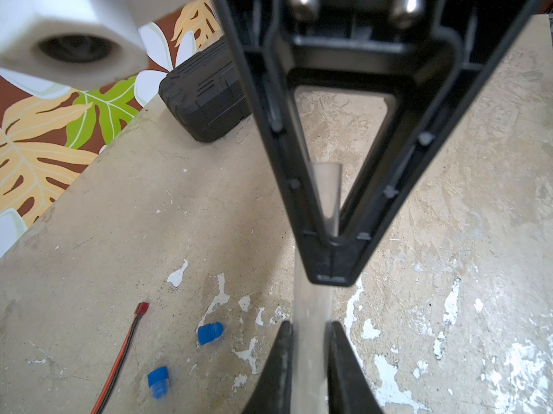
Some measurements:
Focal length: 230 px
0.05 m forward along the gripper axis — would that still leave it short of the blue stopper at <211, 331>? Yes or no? Yes.
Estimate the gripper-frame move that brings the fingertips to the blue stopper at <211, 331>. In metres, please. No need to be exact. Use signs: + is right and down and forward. (-0.10, 0.12, 0.09)
